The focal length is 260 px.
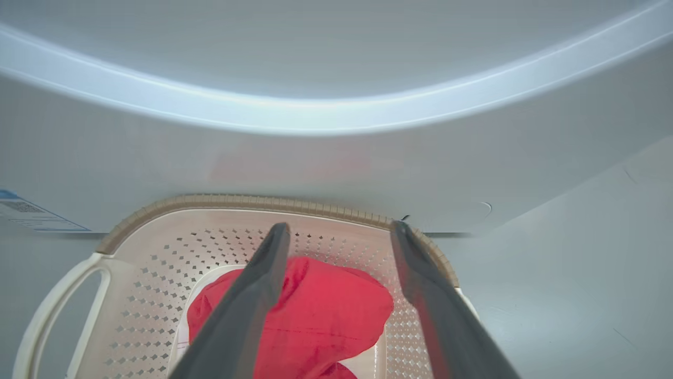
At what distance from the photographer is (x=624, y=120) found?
0.173 m

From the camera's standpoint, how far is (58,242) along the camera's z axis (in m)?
0.195

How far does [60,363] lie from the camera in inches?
7.67

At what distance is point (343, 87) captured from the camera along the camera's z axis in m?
0.158

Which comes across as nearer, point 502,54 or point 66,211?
point 502,54

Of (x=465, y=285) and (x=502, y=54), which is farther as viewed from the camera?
(x=465, y=285)

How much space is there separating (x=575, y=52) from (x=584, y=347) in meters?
0.513

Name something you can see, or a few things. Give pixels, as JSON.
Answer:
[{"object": "red clothes", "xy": [326, 316]}]

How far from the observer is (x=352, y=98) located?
0.535 feet

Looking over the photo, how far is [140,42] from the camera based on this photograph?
12.8 centimetres

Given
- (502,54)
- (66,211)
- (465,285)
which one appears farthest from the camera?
(465,285)

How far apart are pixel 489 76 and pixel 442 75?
0.028 meters

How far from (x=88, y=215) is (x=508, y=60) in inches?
13.10

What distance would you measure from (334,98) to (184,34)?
0.087 metres

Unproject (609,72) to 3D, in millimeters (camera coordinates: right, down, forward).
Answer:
(158, -75, 141)

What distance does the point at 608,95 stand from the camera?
152 millimetres

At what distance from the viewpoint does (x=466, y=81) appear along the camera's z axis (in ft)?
0.506

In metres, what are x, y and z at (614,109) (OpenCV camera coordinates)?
(0.185, -0.062, 0.162)
